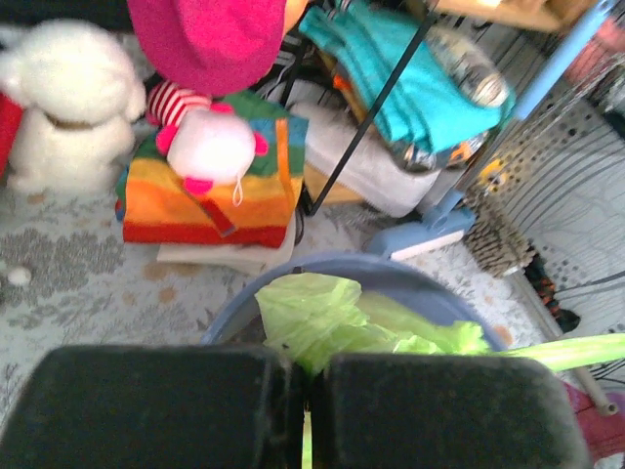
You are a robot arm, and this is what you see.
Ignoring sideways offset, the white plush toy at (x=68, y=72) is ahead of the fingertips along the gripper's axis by 30.1 cm.
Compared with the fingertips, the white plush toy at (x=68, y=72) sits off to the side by 26.2 cm to the left.
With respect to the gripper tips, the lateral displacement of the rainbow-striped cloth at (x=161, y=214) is 20.0 cm to the left.
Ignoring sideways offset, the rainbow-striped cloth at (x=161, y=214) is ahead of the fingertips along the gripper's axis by 25.1 cm.
